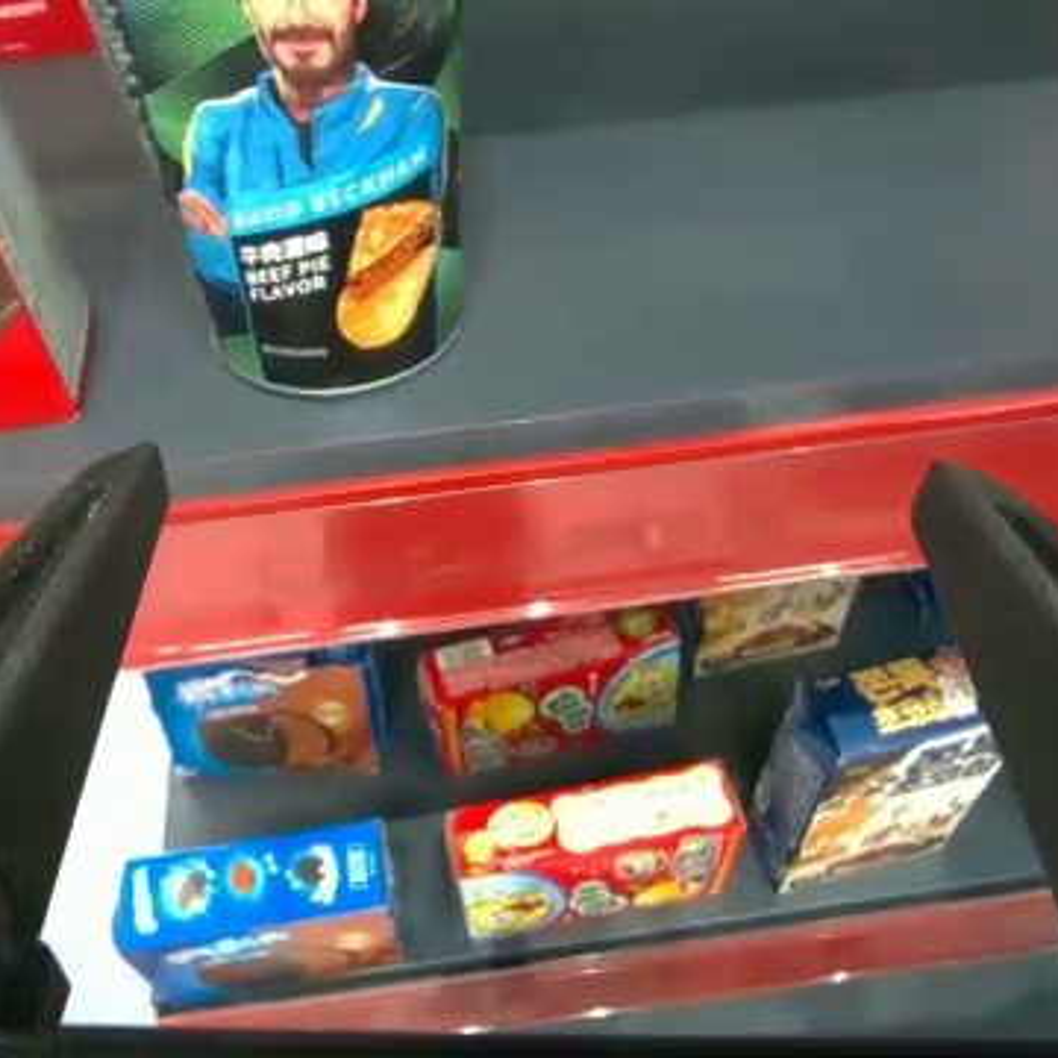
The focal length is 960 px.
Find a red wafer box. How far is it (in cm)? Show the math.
Location: (598, 850)
Opposite edges: (458, 877), (740, 820)
Apparent span = sqrt((740 - 458)^2 + (877 - 820)^2) = 288 px
Physical span ≈ 14.9 cm
Depth = focal length * physical span / apparent span = 960 * 14.9 / 288 = 49.7 cm
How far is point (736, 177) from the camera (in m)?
0.29
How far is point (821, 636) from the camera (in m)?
0.63
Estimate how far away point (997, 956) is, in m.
0.56
